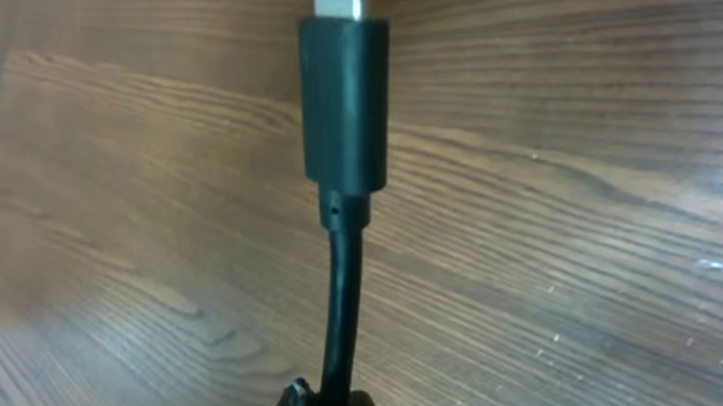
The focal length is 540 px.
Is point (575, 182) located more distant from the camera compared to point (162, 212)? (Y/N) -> N.
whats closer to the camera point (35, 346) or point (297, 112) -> Point (297, 112).
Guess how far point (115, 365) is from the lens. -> 45.3cm.
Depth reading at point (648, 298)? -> 23.5cm.
